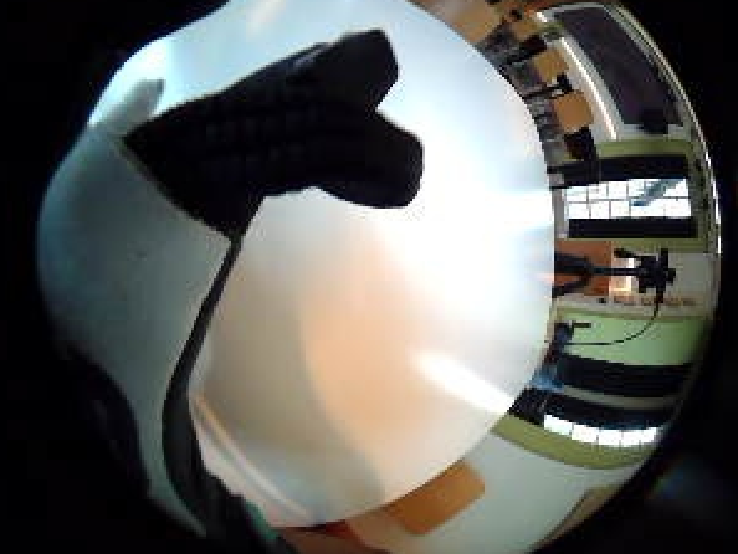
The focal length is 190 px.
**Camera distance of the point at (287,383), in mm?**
about 93mm

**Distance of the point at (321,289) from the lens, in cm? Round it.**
about 10cm

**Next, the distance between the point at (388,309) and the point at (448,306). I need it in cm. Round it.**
about 6cm

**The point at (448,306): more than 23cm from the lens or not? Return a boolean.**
false

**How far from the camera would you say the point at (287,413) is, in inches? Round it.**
about 4in

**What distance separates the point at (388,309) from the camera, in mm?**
about 117mm

